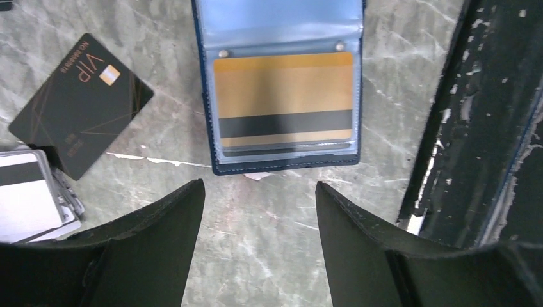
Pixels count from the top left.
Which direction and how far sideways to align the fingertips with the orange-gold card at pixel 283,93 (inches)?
Right 0.5 in.
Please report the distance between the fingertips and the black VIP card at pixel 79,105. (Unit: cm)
13.2 cm.
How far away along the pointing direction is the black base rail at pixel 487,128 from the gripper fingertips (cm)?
6.0 cm.
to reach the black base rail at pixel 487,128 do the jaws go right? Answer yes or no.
Yes.
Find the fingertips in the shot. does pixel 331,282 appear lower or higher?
Lower.
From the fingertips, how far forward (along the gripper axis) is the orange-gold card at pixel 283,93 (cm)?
5.8 cm.
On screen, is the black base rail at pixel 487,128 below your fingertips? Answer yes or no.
No.
